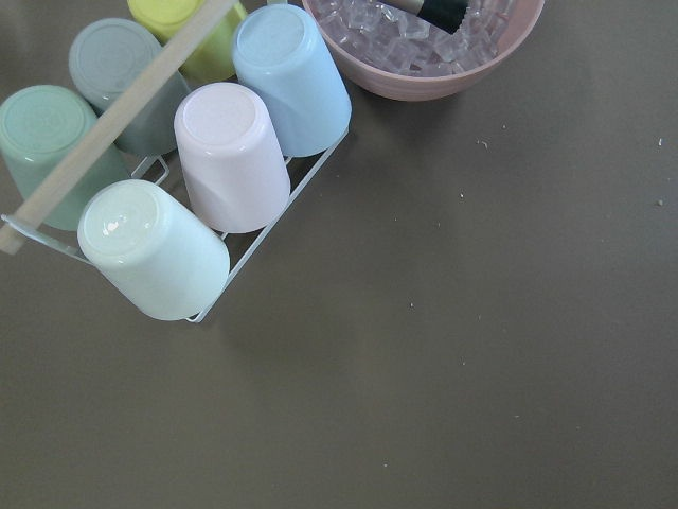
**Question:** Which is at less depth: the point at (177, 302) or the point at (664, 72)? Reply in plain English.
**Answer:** The point at (177, 302) is nearer the lens.

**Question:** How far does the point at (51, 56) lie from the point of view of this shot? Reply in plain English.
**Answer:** I'd estimate 49 cm.

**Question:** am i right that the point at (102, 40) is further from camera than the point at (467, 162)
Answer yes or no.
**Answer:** no

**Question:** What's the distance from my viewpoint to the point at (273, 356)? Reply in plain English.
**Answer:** Close to 42 cm.

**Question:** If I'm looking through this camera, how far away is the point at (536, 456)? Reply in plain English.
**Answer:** 41 cm, roughly.

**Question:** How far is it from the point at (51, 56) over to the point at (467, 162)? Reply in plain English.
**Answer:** Around 42 cm.

